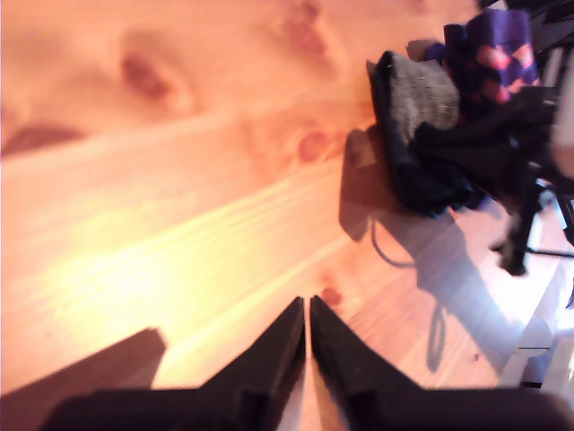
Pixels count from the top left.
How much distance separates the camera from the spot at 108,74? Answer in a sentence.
The camera sees the spot at 108,74 at a depth of 18.1 cm.
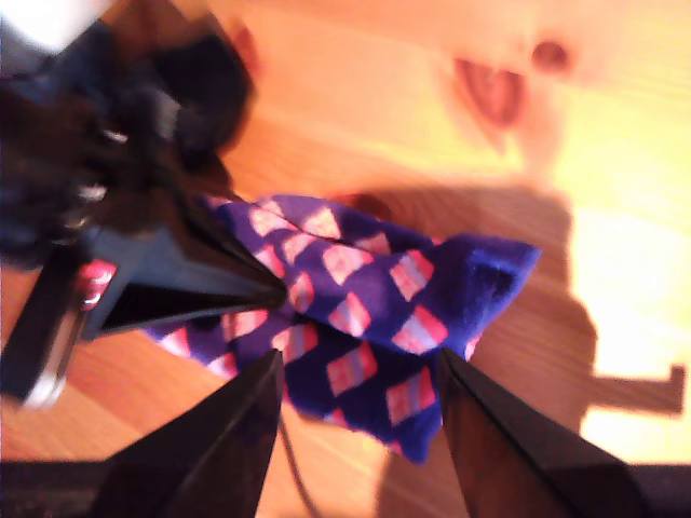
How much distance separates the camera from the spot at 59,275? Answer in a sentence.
The camera sees the spot at 59,275 at a depth of 16.1 cm.
